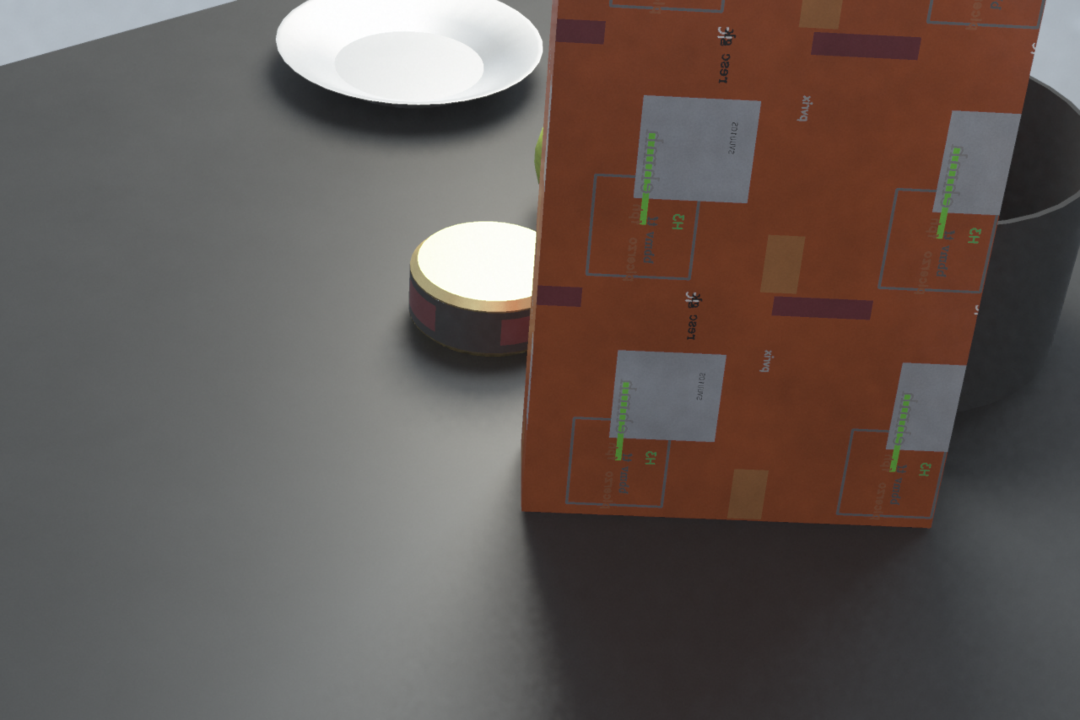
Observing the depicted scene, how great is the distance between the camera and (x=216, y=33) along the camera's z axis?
1381 mm

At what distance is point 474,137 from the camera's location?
1289mm

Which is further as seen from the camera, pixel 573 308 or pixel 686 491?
pixel 686 491

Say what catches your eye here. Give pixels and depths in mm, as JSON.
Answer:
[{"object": "plate", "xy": [410, 49], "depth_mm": 1370}]

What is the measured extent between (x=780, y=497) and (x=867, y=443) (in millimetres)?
50

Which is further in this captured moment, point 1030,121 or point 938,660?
point 1030,121

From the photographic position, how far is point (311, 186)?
48.41 inches

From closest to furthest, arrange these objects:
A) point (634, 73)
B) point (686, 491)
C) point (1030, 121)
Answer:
point (634, 73) → point (686, 491) → point (1030, 121)

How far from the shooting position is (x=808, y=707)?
90.3cm

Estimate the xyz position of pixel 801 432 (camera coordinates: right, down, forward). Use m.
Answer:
(0.120, 0.034, 0.973)

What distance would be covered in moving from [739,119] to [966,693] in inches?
10.54

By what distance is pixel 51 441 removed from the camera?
102.0cm

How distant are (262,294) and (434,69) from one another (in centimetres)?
27.4

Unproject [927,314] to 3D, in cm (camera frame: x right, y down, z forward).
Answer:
(17.2, -2.0, 93.5)

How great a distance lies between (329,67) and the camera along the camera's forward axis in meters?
1.340

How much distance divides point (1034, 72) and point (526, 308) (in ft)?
7.571

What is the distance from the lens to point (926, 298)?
0.930 meters

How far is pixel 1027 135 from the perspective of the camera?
1.159 metres
